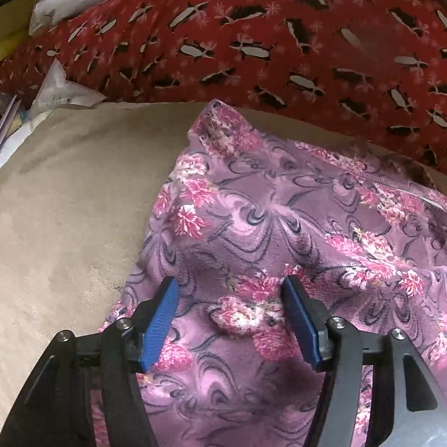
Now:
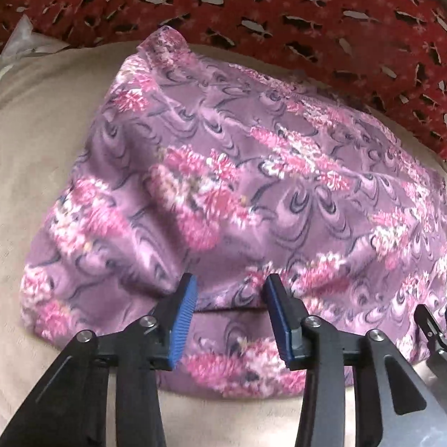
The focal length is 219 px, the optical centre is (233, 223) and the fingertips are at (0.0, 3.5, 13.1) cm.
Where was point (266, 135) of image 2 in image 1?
[341, 243]
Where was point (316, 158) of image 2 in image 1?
[390, 261]
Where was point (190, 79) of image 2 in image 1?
[255, 169]
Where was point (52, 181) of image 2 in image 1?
[97, 280]
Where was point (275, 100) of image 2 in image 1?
[348, 188]
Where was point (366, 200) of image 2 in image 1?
[432, 304]
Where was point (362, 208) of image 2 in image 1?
[432, 313]
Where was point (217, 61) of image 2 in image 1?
[283, 139]
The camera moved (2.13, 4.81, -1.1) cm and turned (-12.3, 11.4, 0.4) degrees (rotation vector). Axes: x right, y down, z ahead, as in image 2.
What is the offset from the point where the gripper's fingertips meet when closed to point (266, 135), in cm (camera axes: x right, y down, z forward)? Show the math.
Same point in image 1: (341, 243)
Lens distortion: too large to triangulate
Depth by eye ≈ 15.9 cm
Right of the camera ≈ 2.5 cm
Down from the camera ≈ -6.7 cm
Offset = (right, down, depth) − fingertips = (2.5, -6.7, 15.9) − (0.0, 3.5, 13.1) = (2.5, -10.2, 2.8) cm
Between the fingers? no
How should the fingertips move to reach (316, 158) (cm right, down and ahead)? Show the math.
Same point in image 1: (390, 261)
Lens distortion: too large to triangulate
Depth by eye ≈ 16.2 cm
Right of the camera ≈ 6.6 cm
Down from the camera ≈ -5.2 cm
Offset = (right, down, depth) − fingertips = (6.6, -5.2, 16.2) − (0.0, 3.5, 13.1) = (6.6, -8.7, 3.1) cm
Between the fingers? no
